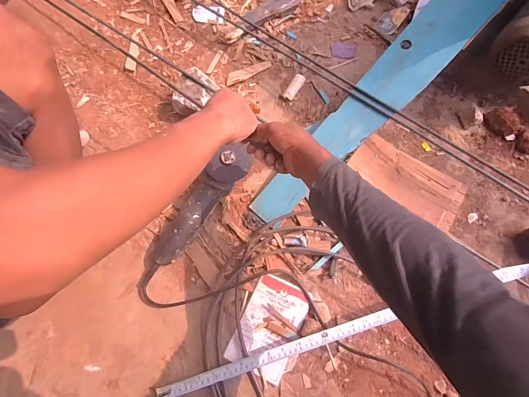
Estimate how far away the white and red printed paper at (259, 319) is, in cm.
58.0
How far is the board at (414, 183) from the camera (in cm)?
68.7
